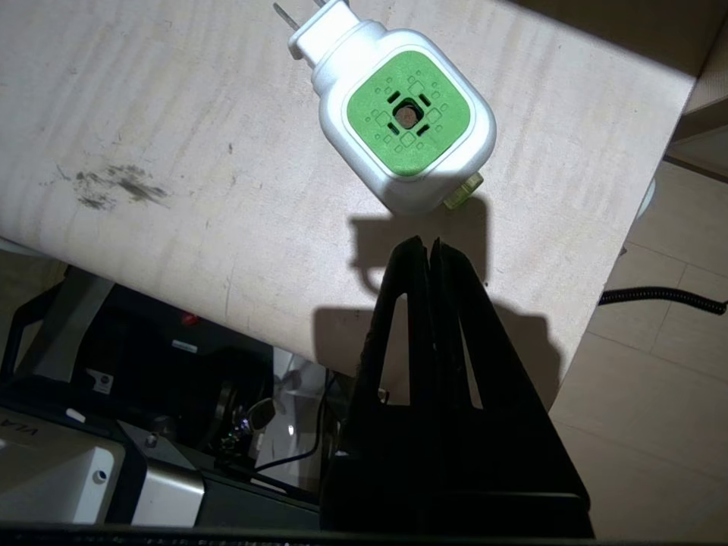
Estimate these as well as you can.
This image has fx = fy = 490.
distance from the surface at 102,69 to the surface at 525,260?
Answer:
about 24.2 centimeters
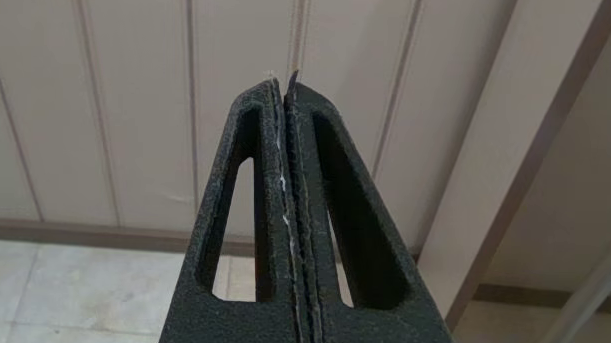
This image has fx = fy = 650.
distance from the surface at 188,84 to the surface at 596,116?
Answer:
about 46.1 centimeters
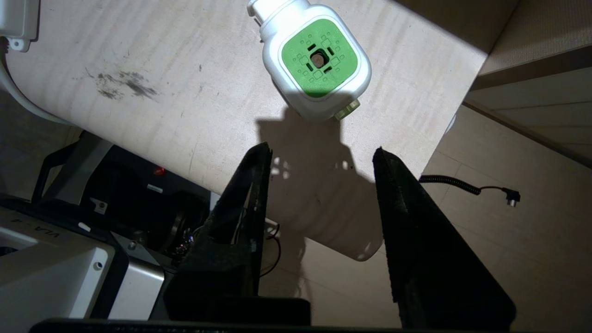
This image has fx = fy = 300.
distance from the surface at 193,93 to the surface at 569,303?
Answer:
about 142.7 centimeters
